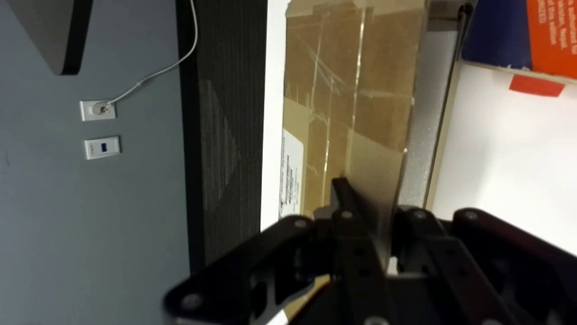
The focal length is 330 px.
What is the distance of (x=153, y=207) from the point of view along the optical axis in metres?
1.418

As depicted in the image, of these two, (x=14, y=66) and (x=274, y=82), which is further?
(x=14, y=66)

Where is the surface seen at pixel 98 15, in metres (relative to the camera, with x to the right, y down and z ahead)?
(-0.658, -0.503, 1.127)

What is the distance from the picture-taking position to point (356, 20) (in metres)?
0.145

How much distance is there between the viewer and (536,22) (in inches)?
6.75

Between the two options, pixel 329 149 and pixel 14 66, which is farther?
pixel 14 66

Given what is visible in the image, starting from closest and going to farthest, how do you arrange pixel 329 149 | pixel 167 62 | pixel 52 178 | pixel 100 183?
pixel 329 149
pixel 52 178
pixel 100 183
pixel 167 62

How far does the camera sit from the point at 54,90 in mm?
1060

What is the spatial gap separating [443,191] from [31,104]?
121.5cm

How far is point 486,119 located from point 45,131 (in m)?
1.245

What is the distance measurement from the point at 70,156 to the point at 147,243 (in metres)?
0.485

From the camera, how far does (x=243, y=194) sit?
1.441m

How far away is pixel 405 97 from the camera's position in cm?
11.9

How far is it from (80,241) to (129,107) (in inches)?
20.40

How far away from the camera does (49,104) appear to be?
105.5 cm

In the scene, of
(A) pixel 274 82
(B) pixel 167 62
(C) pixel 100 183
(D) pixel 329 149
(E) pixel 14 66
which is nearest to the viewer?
(D) pixel 329 149

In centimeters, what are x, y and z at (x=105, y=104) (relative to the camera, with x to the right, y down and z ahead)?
(-66.9, -21.0, 119.0)

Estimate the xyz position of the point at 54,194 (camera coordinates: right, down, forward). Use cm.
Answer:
(-79.2, 10.5, 110.6)

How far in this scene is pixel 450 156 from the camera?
229 millimetres

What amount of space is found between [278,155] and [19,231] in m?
1.125

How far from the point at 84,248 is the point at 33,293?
19.2 cm

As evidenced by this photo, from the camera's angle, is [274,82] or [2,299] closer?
[274,82]

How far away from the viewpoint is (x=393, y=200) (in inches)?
4.98
